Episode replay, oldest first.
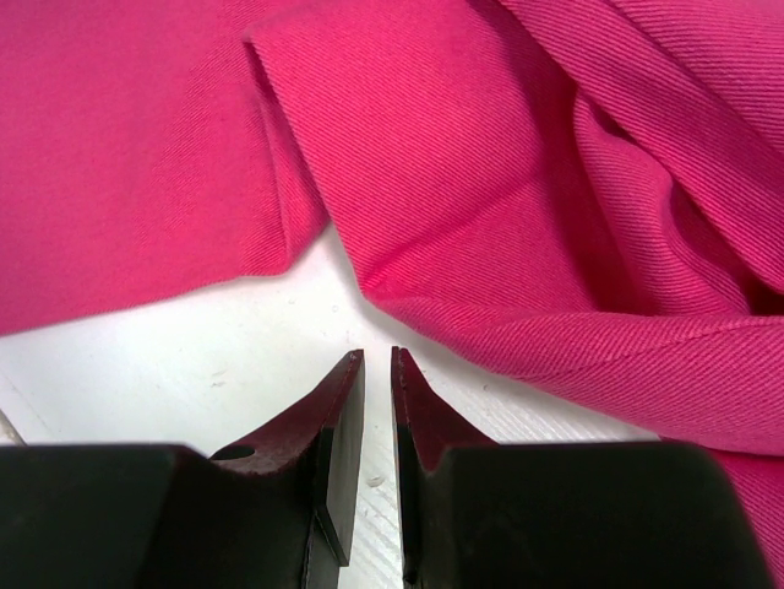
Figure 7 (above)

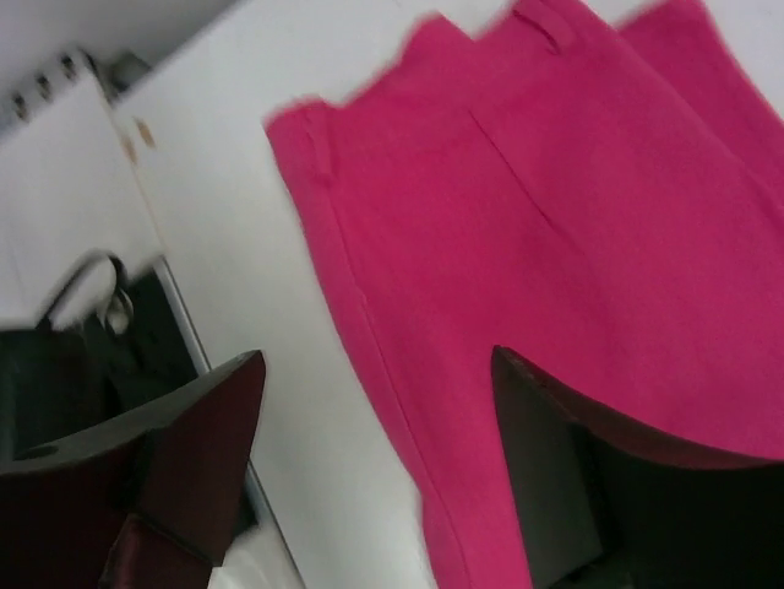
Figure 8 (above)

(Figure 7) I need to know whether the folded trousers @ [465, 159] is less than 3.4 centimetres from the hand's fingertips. no
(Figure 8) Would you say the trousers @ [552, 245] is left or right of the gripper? right
